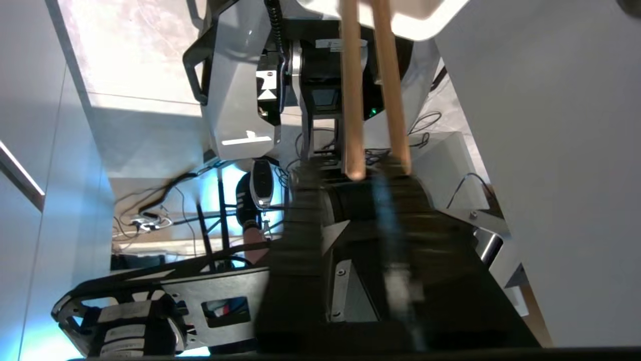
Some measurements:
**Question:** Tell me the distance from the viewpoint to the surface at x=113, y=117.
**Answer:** about 107.1 cm

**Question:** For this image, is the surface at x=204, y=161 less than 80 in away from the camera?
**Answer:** yes

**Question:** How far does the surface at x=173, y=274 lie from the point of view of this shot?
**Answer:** about 36.5 cm

